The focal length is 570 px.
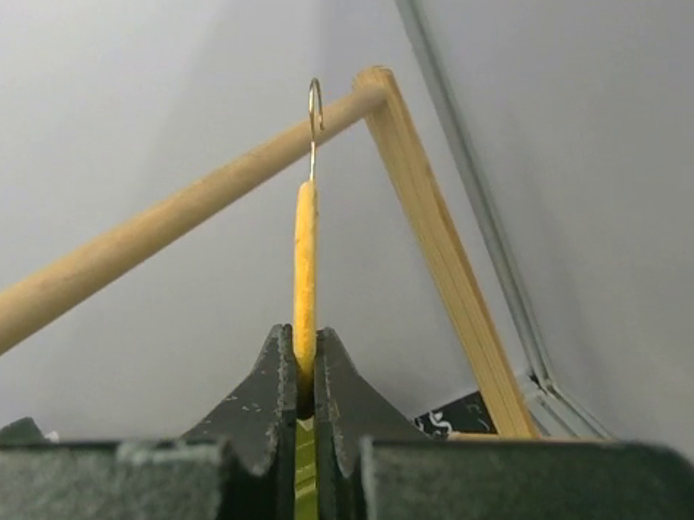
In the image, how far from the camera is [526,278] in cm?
92.9

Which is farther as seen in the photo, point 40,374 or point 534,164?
point 40,374

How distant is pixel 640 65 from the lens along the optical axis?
0.470 meters

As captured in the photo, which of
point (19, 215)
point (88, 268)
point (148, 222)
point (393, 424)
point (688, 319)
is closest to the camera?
point (393, 424)

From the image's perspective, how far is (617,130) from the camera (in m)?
0.537

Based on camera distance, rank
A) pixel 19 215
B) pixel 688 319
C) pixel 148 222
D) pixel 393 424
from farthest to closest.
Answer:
pixel 19 215
pixel 688 319
pixel 148 222
pixel 393 424

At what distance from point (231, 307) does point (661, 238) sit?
622 mm

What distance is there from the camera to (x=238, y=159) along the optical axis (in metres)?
0.437

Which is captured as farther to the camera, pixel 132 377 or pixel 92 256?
pixel 132 377

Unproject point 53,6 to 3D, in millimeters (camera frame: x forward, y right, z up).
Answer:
(771, -409, 354)

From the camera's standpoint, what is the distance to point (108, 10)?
0.785 metres

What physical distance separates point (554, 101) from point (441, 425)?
583mm

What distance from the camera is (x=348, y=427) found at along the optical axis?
0.083 meters

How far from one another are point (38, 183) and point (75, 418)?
39.6 centimetres

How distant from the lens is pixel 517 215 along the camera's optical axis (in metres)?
0.852

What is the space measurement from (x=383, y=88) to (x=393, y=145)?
0.062 m

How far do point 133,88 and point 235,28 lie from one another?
0.566ft

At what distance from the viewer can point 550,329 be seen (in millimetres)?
924

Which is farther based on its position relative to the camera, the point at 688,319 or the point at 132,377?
the point at 132,377

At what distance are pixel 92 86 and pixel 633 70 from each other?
2.268 ft

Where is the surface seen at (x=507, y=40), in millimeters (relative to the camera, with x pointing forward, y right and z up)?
(650, 179, 246)

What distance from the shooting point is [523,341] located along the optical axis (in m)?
1.023

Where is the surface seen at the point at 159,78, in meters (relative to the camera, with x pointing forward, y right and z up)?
(0.820, -0.273, 0.265)
